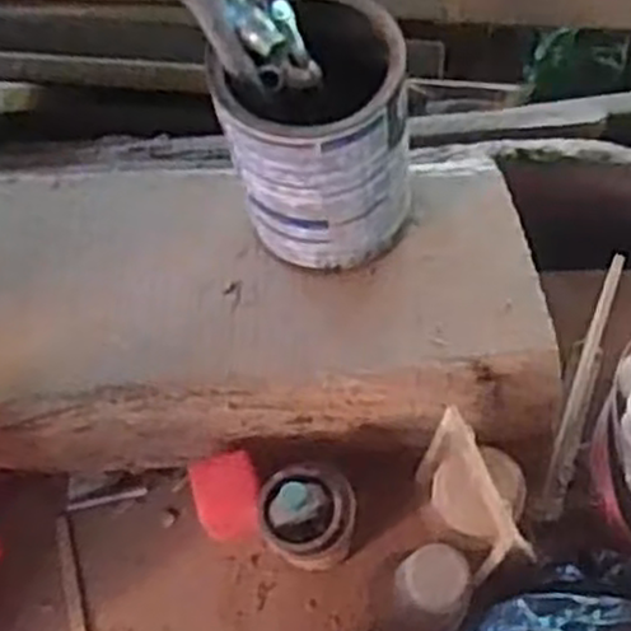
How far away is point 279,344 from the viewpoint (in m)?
0.72

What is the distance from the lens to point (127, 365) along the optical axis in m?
0.72

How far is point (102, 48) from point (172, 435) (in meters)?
0.68

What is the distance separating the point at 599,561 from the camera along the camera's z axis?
66.4cm

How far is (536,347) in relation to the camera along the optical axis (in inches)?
27.16

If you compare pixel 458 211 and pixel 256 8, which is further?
pixel 458 211

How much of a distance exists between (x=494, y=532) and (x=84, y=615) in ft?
1.09

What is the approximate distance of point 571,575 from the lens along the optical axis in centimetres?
66.4

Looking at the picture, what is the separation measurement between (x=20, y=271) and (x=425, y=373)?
1.085 ft

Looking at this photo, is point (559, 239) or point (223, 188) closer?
point (223, 188)

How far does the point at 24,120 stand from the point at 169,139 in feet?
0.61

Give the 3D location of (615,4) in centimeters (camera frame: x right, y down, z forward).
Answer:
(35.2, -36.7, 108.9)

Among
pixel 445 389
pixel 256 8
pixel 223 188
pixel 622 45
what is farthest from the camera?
pixel 622 45

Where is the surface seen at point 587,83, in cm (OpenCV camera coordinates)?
(46.3, -39.6, 158.4)

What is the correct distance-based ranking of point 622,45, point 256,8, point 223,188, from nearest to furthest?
point 256,8, point 223,188, point 622,45

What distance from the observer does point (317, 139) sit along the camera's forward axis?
593mm

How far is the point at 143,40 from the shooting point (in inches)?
48.28

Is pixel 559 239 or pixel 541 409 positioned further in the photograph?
pixel 559 239

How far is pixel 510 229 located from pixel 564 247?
0.17 metres

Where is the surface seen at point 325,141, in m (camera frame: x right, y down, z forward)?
(0.007, -0.108, 0.596)

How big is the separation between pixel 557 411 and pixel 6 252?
0.46m

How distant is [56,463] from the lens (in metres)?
0.75

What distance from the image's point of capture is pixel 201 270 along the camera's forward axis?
2.477ft
